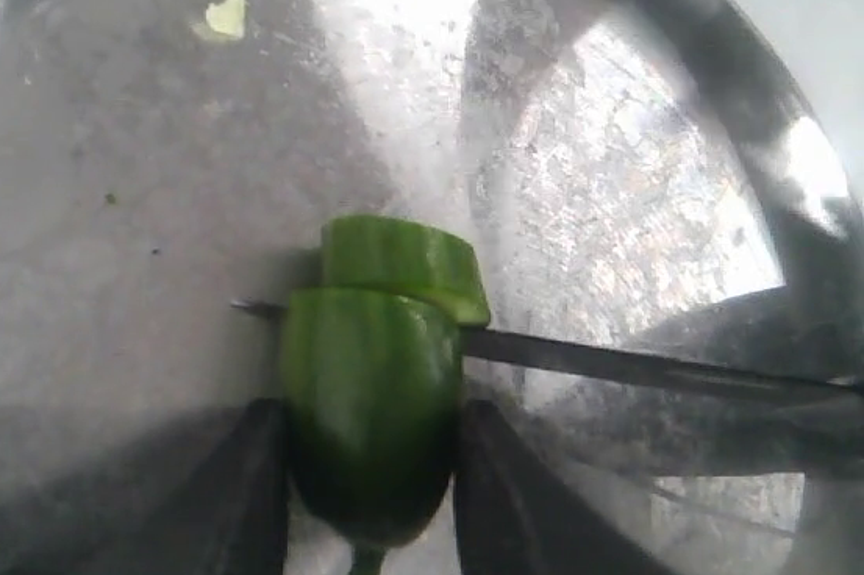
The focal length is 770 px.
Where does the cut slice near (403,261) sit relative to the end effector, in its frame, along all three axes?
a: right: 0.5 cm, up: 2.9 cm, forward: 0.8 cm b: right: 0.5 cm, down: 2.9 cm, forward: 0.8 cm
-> a
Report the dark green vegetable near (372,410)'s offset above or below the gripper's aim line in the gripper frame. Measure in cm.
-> up: 1.3 cm
